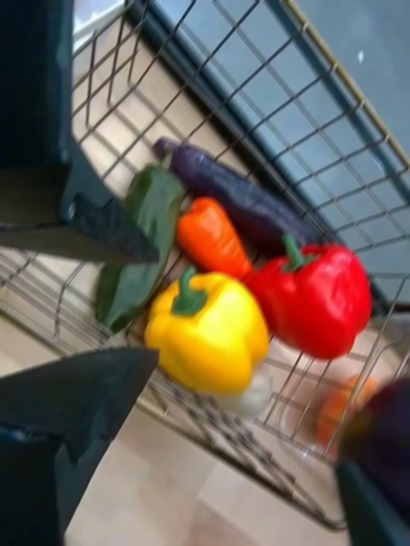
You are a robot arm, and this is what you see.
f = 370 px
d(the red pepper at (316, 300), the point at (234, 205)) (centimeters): 9.6
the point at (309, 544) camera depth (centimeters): 35.1
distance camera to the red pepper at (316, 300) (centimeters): 24.6
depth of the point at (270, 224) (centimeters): 28.9
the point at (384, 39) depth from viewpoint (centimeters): 152.7
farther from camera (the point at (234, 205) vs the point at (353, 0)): point at (353, 0)
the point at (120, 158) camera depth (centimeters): 28.0
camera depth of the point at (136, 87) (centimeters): 28.7
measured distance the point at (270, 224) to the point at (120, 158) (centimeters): 12.7
